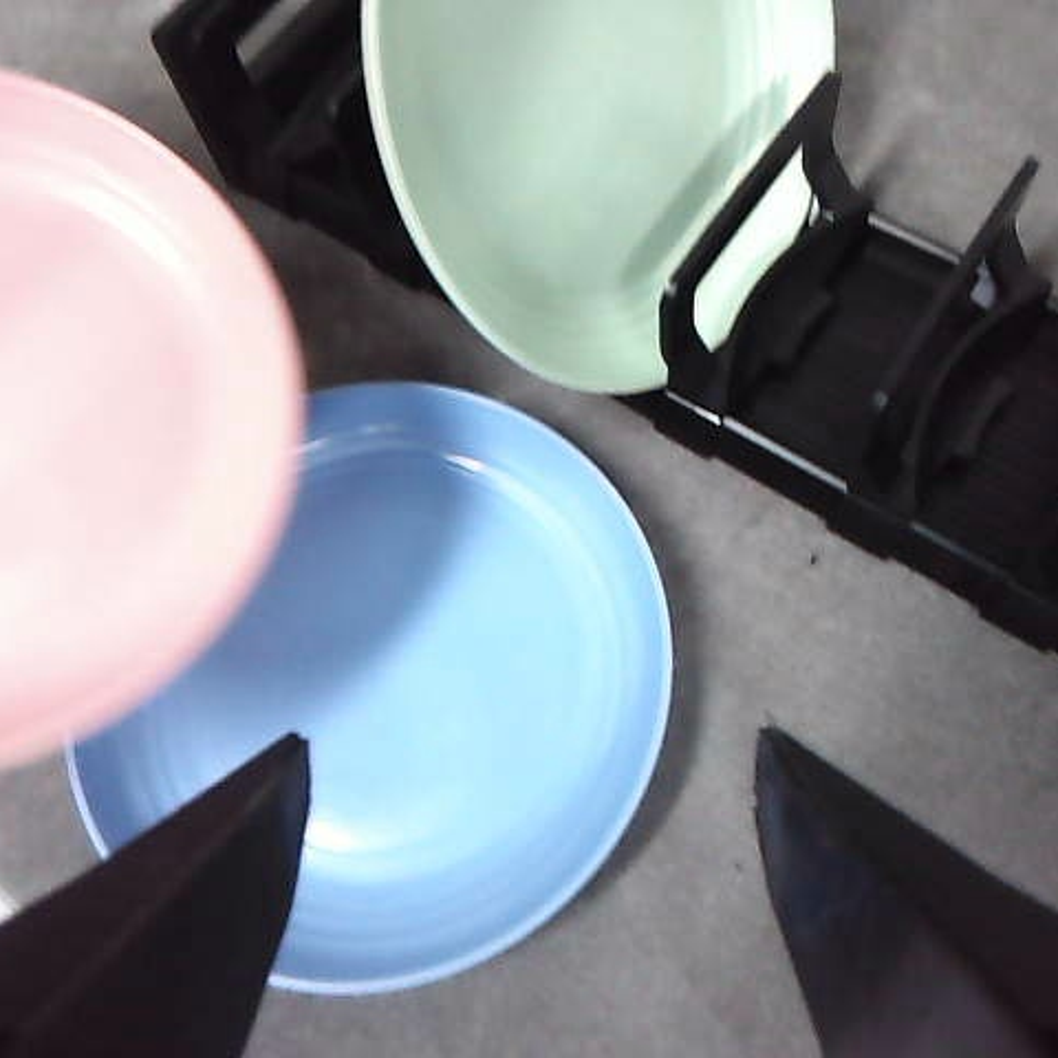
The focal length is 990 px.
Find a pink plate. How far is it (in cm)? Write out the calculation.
Position in the image: (56, 384)
Opposite edges: (51, 746), (54, 89)
Apparent size = √((54 - 51)² + (746 - 89)²) = 657 px
Real size ≈ 18.8 cm
Depth = focal length × real size / apparent size = 990 × 18.8 / 657 = 28.3 cm
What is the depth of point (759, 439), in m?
0.346
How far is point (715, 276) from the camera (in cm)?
37.0
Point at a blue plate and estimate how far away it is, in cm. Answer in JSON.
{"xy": [452, 627], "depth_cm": 34.4}
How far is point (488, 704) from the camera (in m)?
0.332
